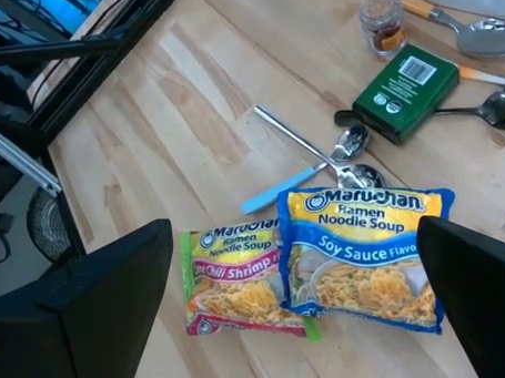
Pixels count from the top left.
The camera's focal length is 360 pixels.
Q: How far is the green box at column 415, row 83 to the blue soy ramen pack at column 353, row 272?
A: about 17.8 cm
Q: Looking at this photo, what's the depth of the spice jar at column 380, row 10?
A: about 33.9 cm
Q: How wide must the gripper open to fit around the green box at column 415, row 83?
A: about 8.4 cm
Q: What's the z-distance of the blue soy ramen pack at column 353, row 272 from the camera?
A: about 28.8 cm
Q: Estimate the camera's range to the green box at column 415, row 83.
A: about 32.8 cm
